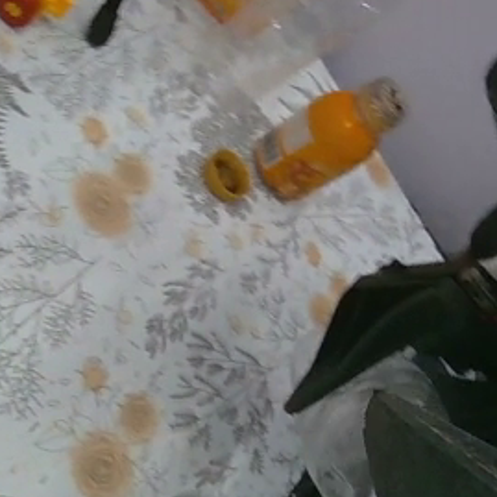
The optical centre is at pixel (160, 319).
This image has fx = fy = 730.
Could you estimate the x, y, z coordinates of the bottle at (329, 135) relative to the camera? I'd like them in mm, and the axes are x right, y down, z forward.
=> (127, -138, 546)
